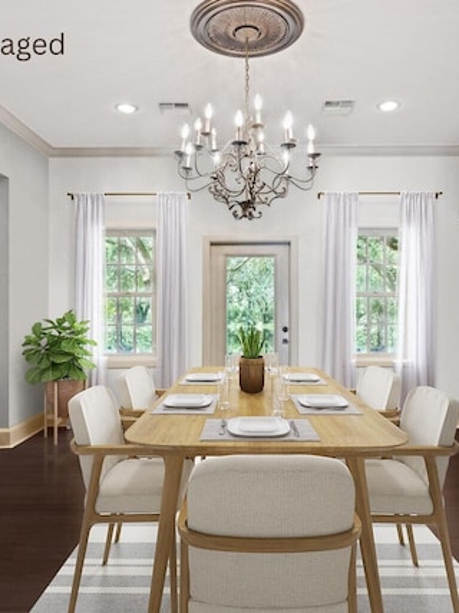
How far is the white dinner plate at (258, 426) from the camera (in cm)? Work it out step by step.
Opposite edges: (226, 427), (290, 427)
Physical span ≈ 24.6 cm
Apparent span = 290 - 226 = 64 px
Focal length ≈ 520 px
Depth = focal length · physical span / apparent span = 520 · 24.6 / 64 = 199.9 cm
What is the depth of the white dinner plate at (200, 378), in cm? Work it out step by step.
Opposite edges: (184, 378), (221, 376)
Physical span ≈ 24.0 cm
Apparent span = √((221 - 184)² + (378 - 376)²) = 37 px
Depth = focal length · physical span / apparent span = 520 · 24.0 / 37 = 337.3 cm
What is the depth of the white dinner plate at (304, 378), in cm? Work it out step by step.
Opposite edges: (284, 377), (320, 378)
Physical span ≈ 23.5 cm
Apparent span = √((320 - 284)² + (378 - 377)²) = 36 px
Depth = focal length · physical span / apparent span = 520 · 23.5 / 36 = 339.4 cm
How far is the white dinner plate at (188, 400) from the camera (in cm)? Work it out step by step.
Opposite edges: (162, 401), (213, 401)
Physical span ≈ 24.2 cm
Apparent span = 213 - 162 = 51 px
Depth = focal length · physical span / apparent span = 520 · 24.2 / 51 = 246.7 cm
